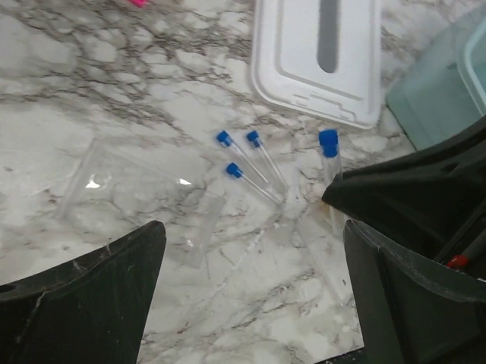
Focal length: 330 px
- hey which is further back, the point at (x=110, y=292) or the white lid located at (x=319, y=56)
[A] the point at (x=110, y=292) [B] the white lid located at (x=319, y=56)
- B
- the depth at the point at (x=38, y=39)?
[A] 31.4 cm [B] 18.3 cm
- A
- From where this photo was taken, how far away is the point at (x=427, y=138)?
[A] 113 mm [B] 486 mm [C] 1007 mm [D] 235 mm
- B
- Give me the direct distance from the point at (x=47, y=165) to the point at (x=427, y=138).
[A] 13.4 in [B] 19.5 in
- B
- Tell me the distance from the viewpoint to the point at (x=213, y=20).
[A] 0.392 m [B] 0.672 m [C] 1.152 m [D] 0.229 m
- A
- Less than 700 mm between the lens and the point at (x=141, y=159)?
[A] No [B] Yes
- B
